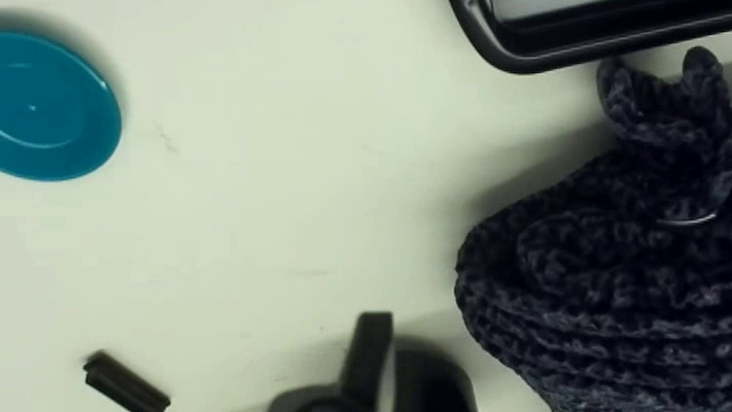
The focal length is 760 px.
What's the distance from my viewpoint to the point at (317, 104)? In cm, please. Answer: ~47.1cm.
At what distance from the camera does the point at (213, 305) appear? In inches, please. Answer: ~21.9in.
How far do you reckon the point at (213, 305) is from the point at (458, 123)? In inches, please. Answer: ~8.7in.
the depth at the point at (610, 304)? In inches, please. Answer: ~16.0in.
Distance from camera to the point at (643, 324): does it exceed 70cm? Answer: No.
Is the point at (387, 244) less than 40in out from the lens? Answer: Yes.
